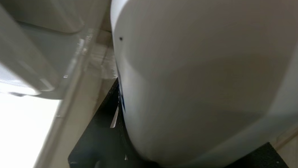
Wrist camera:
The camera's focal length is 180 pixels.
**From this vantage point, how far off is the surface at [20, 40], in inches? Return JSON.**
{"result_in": 5.9}

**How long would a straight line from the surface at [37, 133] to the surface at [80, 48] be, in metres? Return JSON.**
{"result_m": 0.128}

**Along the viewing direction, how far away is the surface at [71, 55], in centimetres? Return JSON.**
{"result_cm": 24.8}

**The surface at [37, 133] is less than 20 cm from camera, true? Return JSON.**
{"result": false}

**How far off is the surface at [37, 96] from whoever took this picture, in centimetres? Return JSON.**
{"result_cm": 24.3}

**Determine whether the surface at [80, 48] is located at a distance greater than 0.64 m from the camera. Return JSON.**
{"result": false}

